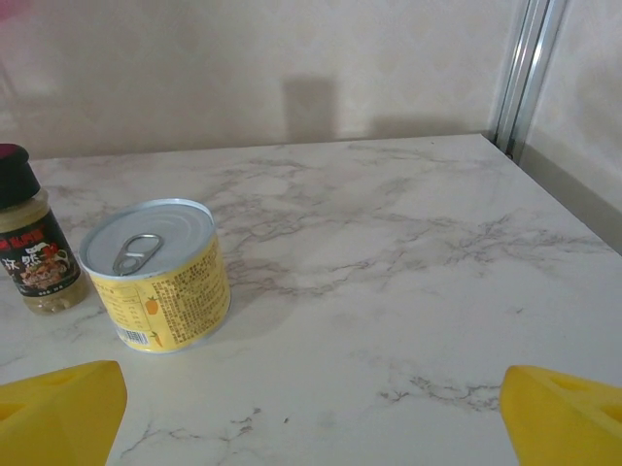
Of the short yellow-labelled tin can at pixel column 160, row 273 and point column 393, row 269, the one in front from the camera's view is the short yellow-labelled tin can at pixel column 160, row 273.
Measured from the camera, the small dark-capped spice jar at pixel column 35, row 257 is 23 cm away.
The camera sees point column 348, row 24 at a depth of 41 cm.
In this image, the depth of point column 188, row 239 is roughly 22 cm.
